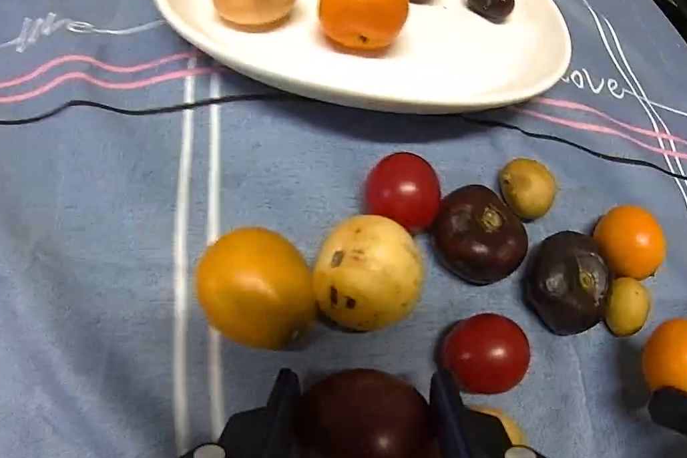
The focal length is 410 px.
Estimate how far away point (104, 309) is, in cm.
13.2
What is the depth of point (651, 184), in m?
0.215
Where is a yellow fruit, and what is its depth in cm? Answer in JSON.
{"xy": [254, 280], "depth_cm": 11.9}
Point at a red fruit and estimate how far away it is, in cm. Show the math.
Pixel: (402, 189)
Opposite edges: (369, 173), (439, 204)
Span in the image = sqrt((439 - 369)^2 + (204 - 173)^2) = 77 px
Actual span: about 2.9 cm
Distance = focal length * actual span / span in the image = 410 * 2.9 / 77 = 15.4 cm
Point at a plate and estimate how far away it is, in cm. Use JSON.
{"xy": [450, 59], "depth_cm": 20.7}
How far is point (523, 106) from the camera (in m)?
0.211
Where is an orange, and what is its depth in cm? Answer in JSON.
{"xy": [680, 349], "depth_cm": 12.2}
